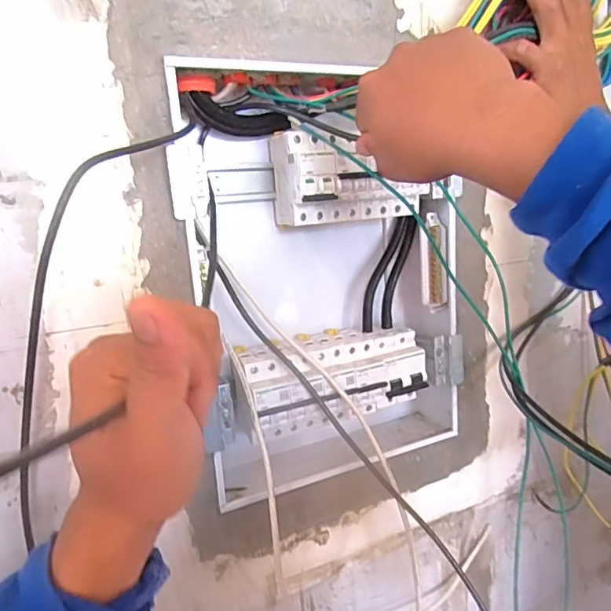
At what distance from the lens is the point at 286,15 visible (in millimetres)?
413

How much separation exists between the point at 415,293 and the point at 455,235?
0.09 meters

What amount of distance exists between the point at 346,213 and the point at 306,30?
16.4cm

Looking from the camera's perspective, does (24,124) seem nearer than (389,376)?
Yes

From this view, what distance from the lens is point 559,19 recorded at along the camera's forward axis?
438mm

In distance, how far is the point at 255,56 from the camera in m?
0.41

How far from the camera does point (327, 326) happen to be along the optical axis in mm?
551

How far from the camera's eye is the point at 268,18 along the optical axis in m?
0.41

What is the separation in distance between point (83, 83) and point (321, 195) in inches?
8.15

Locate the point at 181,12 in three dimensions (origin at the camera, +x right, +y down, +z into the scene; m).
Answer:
(-0.097, -0.230, 0.380)

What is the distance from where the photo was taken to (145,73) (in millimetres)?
373

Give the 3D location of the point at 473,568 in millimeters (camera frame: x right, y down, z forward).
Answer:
(219, 342, 628)

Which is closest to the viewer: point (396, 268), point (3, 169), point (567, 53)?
point (3, 169)

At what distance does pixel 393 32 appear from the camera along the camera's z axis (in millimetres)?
455

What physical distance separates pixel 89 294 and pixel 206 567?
280 mm

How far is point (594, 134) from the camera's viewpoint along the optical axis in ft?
0.81

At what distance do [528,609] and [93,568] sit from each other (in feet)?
2.17

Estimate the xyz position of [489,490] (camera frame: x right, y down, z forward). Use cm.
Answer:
(23.0, 23.1, 60.5)

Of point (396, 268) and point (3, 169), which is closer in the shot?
point (3, 169)

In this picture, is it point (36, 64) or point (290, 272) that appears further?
point (290, 272)

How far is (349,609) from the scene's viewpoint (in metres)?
0.54

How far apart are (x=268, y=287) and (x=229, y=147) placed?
0.482 feet

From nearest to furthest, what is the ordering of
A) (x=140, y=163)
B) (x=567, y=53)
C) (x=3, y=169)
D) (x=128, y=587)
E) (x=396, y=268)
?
(x=128, y=587) < (x=3, y=169) < (x=140, y=163) < (x=567, y=53) < (x=396, y=268)
